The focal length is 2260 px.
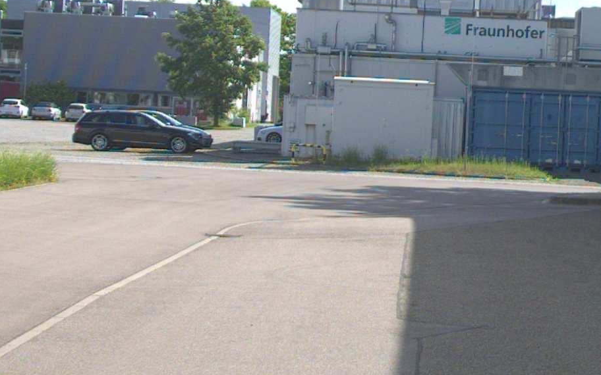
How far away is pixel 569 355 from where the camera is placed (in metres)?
15.1

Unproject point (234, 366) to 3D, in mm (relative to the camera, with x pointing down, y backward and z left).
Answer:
(1118, -14259, 416)

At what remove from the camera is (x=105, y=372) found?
545 inches

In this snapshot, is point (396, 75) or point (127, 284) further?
point (396, 75)

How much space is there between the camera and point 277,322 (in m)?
16.9

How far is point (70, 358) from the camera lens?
14.4 metres

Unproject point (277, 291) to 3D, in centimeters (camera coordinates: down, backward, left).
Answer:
(91, -1987, 20)

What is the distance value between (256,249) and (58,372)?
12849 millimetres

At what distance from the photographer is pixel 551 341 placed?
625 inches

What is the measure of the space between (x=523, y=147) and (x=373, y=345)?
55528 millimetres

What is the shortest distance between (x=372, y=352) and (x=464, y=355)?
62cm

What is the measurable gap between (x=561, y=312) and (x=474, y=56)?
2322 inches

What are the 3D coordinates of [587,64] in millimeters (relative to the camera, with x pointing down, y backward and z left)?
(-4121, -76012, -9706)

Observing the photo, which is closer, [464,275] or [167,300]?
[167,300]

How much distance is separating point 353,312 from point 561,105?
53.3 m

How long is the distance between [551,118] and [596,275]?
159ft

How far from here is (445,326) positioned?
1676cm

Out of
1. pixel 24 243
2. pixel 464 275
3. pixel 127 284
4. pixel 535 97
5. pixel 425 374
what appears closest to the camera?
pixel 425 374

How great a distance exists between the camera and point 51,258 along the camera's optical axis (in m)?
23.2

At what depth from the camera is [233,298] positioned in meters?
19.0

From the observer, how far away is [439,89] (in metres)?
70.0

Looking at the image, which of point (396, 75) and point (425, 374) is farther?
point (396, 75)

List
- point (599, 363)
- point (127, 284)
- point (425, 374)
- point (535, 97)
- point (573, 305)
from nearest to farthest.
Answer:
1. point (425, 374)
2. point (599, 363)
3. point (573, 305)
4. point (127, 284)
5. point (535, 97)
